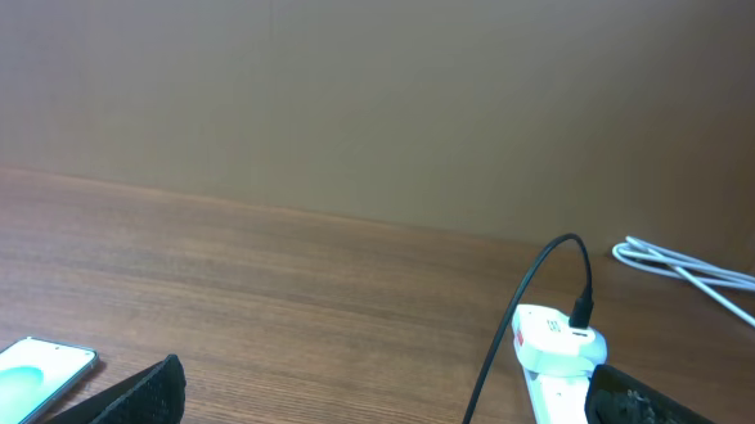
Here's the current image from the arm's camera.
Check whether the phone sits less than 10 centimeters away from the jaw tips. (yes/no) Answer: no
